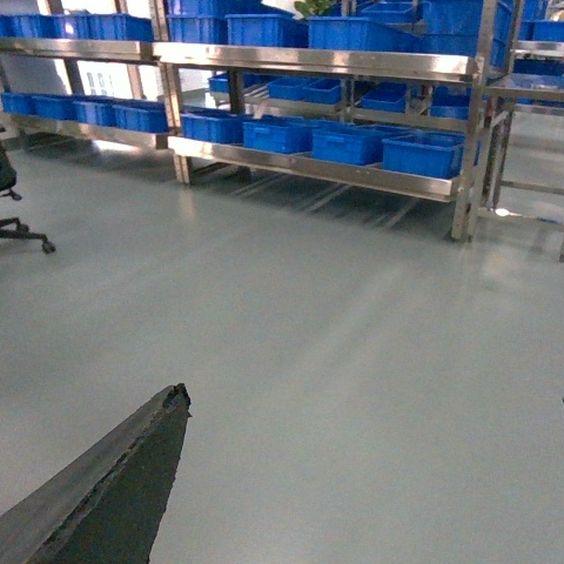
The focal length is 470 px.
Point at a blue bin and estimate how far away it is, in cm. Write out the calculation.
Position in the image: (432, 155)
Opposite edges: (385, 152), (462, 157)
Apparent size = √((462 − 385)² + (157 − 152)²) = 77 px
Real size ≈ 38.7 cm
Depth = focal length × real size ÷ apparent size = 470 × 38.7 ÷ 77 = 236.2 cm
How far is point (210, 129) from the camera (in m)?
2.791
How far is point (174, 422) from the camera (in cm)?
9.2
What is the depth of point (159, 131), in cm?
306.7
